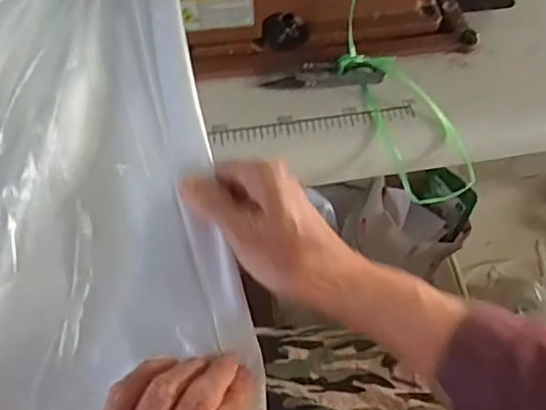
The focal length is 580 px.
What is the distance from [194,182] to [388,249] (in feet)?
2.100

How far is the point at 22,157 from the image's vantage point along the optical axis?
1.220 feet

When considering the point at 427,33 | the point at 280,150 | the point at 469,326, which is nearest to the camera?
the point at 469,326

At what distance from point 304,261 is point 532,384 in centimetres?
13.9

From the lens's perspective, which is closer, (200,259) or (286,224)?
(286,224)

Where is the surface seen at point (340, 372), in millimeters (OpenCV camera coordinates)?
(73, 176, 612)

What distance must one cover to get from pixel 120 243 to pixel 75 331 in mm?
57

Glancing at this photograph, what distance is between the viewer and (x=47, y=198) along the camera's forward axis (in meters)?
0.376

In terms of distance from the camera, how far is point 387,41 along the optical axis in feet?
1.633

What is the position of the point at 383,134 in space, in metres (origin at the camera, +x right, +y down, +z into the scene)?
(0.087, -0.055, 0.447)

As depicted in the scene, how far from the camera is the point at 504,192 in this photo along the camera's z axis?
3.985 feet

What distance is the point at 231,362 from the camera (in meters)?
0.353

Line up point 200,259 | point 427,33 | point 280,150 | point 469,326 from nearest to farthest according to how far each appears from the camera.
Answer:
1. point 469,326
2. point 200,259
3. point 280,150
4. point 427,33

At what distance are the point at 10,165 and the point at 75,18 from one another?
10.7 centimetres

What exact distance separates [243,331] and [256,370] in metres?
0.025

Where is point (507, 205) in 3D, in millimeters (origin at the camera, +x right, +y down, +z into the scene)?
(507, 1, 1212)

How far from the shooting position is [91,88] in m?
0.386

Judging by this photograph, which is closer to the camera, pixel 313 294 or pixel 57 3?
pixel 313 294

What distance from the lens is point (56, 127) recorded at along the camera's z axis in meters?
0.379

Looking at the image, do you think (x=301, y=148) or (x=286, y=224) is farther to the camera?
(x=301, y=148)

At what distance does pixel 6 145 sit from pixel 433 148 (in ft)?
0.991

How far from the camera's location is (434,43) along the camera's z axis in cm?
49.8

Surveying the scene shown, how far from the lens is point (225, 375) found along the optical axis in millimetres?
334
